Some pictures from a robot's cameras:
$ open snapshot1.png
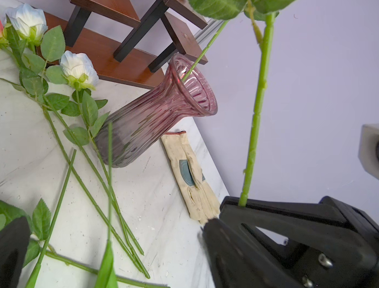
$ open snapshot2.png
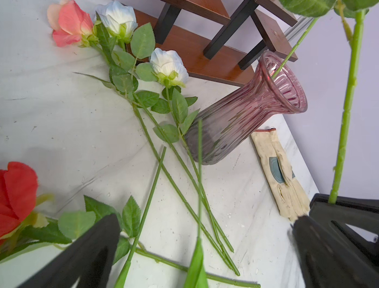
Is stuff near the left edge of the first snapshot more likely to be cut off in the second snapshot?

No.

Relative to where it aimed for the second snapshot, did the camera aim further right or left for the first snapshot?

Right.

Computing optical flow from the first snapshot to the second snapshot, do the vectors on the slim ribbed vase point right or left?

Right.

